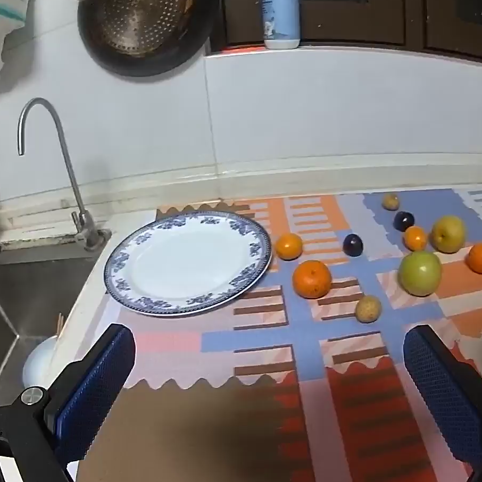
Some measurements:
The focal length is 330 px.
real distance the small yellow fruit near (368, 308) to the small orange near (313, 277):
6.6cm
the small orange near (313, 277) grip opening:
4.0cm
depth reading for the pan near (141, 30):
37.6cm
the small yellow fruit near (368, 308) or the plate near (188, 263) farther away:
The plate
